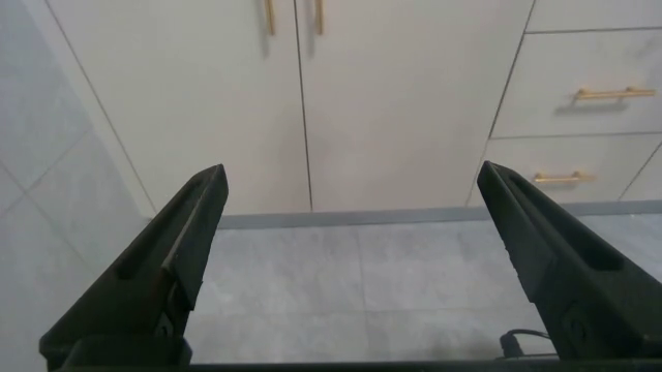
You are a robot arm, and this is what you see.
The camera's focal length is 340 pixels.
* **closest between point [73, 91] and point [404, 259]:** point [73, 91]
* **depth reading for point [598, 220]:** 104 cm
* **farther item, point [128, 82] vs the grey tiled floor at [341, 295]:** the grey tiled floor at [341, 295]
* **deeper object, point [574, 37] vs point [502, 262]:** point [502, 262]
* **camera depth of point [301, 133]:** 75 cm
